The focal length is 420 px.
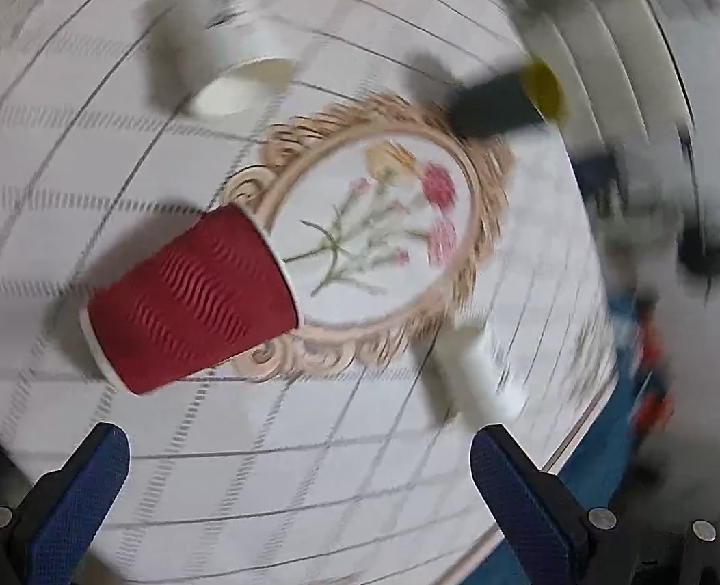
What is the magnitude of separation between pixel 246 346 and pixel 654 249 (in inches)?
101.76

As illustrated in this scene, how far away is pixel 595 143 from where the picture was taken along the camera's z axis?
1013 millimetres

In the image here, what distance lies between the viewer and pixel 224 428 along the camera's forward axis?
284 millimetres

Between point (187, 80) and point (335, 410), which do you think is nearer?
point (187, 80)

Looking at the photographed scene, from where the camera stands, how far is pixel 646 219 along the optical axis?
6.048ft

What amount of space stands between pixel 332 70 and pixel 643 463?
349.5cm

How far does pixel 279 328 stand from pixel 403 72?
0.27 metres

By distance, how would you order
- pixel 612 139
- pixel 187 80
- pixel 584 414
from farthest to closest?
pixel 612 139
pixel 584 414
pixel 187 80

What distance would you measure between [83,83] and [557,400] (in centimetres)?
63.4

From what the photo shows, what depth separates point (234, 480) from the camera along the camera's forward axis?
0.29m

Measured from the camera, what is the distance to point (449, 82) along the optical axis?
38.4 cm

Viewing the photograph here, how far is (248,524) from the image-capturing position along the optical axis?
0.978 ft

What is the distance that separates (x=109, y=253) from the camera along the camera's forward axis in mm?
234

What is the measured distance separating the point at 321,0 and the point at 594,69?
974mm

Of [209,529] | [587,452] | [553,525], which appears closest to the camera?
[553,525]

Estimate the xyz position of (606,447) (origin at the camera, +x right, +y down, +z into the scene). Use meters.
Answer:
(1.024, 0.603, 1.413)

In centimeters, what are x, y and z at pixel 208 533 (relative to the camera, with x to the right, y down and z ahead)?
(-11.5, 19.2, 27.9)

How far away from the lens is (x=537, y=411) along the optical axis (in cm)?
50.6

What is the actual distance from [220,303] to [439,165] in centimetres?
25.7

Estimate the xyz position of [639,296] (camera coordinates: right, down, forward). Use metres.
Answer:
(1.764, 0.010, 2.216)

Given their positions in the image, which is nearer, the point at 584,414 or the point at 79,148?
the point at 79,148

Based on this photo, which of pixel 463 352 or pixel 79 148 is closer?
pixel 79 148

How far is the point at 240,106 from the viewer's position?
27.4 cm
